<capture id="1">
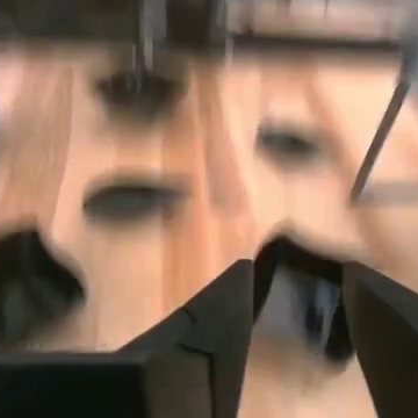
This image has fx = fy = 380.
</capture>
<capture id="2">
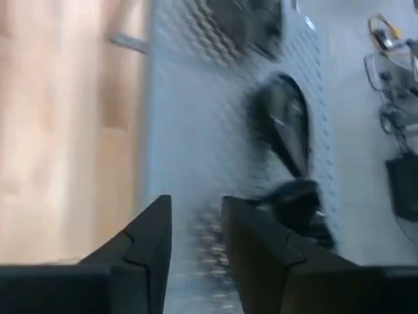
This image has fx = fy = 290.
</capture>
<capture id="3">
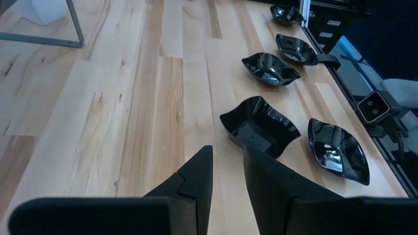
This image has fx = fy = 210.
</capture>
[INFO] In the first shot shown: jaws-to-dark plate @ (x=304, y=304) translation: Right 2 centimeters; down 11 centimeters; forward 15 centimeters
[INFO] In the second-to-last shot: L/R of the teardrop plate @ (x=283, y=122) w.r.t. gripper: Right
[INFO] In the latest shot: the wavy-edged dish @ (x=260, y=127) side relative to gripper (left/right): Right
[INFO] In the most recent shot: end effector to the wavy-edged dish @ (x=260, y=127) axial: 20 centimeters
